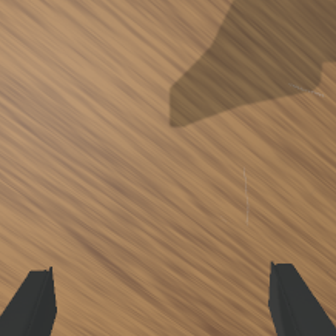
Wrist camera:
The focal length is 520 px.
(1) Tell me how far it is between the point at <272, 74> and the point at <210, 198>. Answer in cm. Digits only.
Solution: 7.0
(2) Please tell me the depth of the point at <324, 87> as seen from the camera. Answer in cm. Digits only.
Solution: 24.7
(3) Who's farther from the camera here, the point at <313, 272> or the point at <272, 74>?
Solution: point at <313, 272>
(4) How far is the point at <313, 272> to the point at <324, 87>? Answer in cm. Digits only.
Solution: 10.3
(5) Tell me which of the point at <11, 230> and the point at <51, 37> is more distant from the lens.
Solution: point at <11, 230>
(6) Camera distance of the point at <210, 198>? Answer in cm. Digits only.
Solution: 27.0
